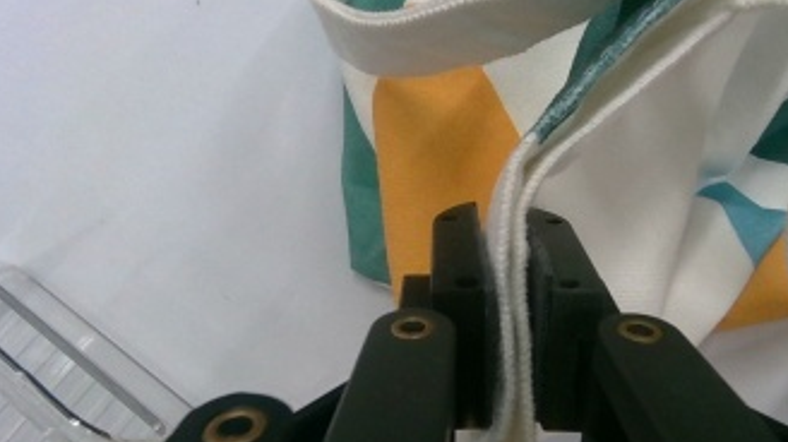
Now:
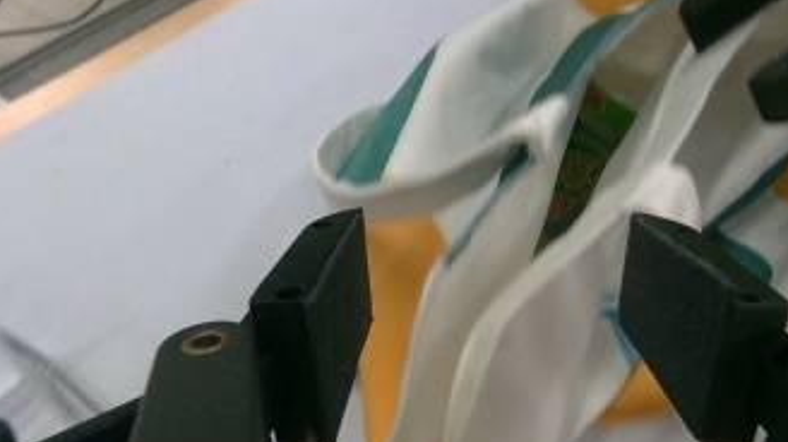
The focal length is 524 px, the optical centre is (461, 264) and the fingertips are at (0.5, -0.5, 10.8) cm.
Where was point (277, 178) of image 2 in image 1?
[264, 23]
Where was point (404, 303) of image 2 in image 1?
[442, 194]
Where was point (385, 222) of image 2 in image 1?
[414, 75]
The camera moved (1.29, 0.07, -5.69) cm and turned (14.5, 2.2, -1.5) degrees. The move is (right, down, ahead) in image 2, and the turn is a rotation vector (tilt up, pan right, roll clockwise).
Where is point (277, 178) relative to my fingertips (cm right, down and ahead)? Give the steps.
In image 1: (264, 23)
Lens distortion: small, but the parallax is too slight for a reliable depth
Estimated depth ≈ 31.0 cm
Right of the camera = (x - centre x) × depth / focal length = (277 - 461) × 31.0 / 524 = -10.9 cm
Down from the camera = (y - centre y) × depth / focal length = (178 - 264) × 31.0 / 524 = -5.1 cm
Offset = (right, down, depth) - fingertips = (-10.9, -5.1, 31.0) - (0.5, -0.5, 10.8) = (-11.4, -4.6, 20.2) cm
Between the fingers? no
